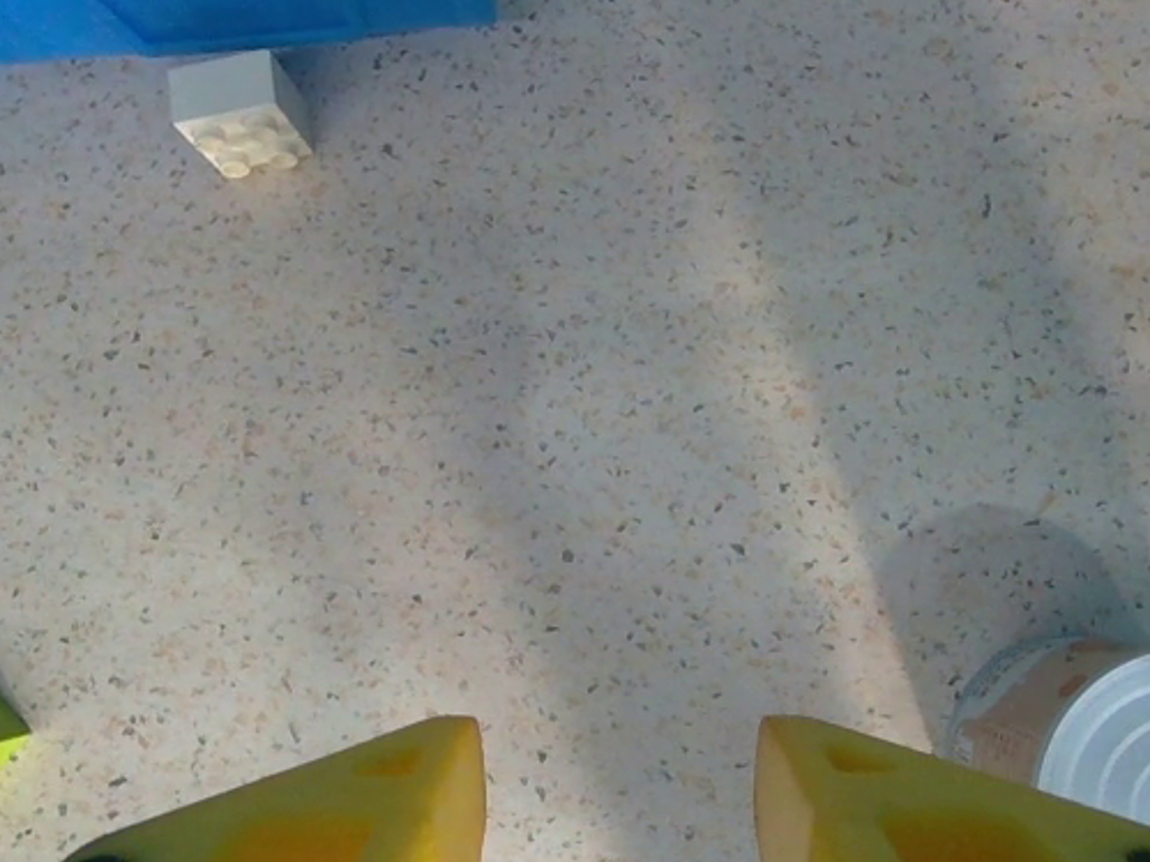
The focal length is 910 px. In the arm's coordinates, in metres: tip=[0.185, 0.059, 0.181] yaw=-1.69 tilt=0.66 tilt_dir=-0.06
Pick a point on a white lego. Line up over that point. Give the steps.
White lego: pixel (236, 107)
Spot straight below the gripper: (644, 668)
Gap right in the picture ~ -0.117 m
Gap up in the picture ~ 0.162 m
Picture right, in the arm's axes = (cos(yaw), sin(yaw)) = (cos(-1.69), sin(-1.69)) = (-0.119, -0.993)
Picture up, in the arm's axes = (-sin(yaw), cos(yaw)) = (0.993, -0.119)
Move = gap right * picture right + gap up * picture up = -0.117 * (-0.119, -0.993) + 0.162 * (0.993, -0.119) = (0.175, 0.097) m
New position = tip + move = (0.185, 0.059) + (0.175, 0.097) = (0.360, 0.156) m
Length of the move = sqrt(0.175**2 + 0.097**2) = 0.200 m
Lined up already (within 0.02 m)? 0.200 >= 0.02, so no
